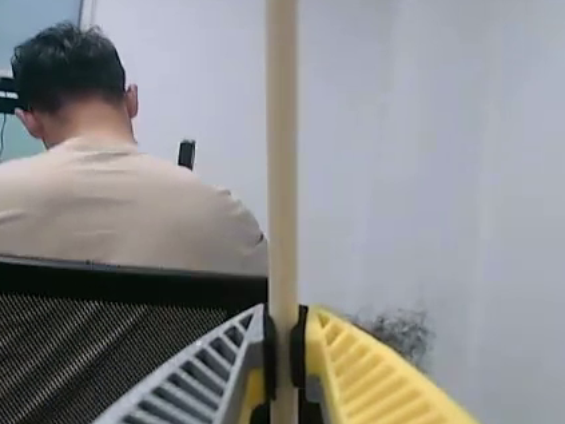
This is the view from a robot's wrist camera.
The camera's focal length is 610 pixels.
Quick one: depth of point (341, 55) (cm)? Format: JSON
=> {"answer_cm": 201.1}
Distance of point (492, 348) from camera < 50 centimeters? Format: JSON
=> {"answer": false}
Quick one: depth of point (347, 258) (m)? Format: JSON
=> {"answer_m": 1.912}
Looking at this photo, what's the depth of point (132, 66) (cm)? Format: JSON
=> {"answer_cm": 231.7}
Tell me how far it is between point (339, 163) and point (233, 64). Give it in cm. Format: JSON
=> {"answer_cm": 62.9}
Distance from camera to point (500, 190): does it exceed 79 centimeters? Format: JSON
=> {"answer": true}
